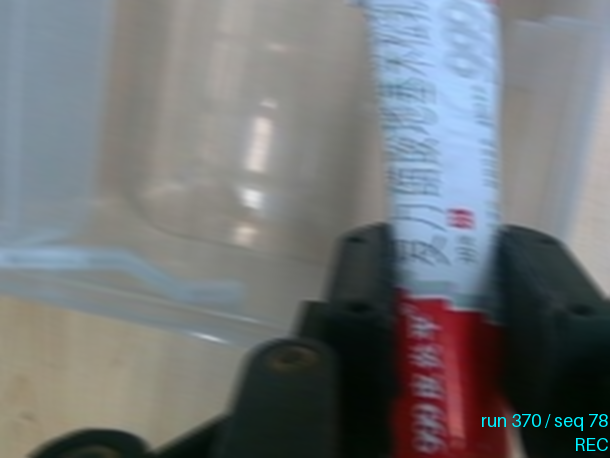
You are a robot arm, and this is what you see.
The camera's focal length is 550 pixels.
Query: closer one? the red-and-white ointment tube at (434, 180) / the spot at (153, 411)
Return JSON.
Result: {"value": "red-and-white ointment tube at (434, 180)"}
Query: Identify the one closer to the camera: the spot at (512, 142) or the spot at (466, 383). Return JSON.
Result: {"value": "spot at (466, 383)"}
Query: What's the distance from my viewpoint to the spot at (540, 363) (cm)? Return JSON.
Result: {"value_cm": 7.4}
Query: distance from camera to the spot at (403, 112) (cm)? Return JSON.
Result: {"value_cm": 9.7}
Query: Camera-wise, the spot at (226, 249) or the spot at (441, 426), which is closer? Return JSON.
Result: {"value": "spot at (441, 426)"}
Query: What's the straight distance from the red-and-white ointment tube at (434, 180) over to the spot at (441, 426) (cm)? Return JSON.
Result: {"value_cm": 4.2}
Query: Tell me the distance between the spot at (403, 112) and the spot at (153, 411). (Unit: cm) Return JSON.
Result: {"value_cm": 24.1}
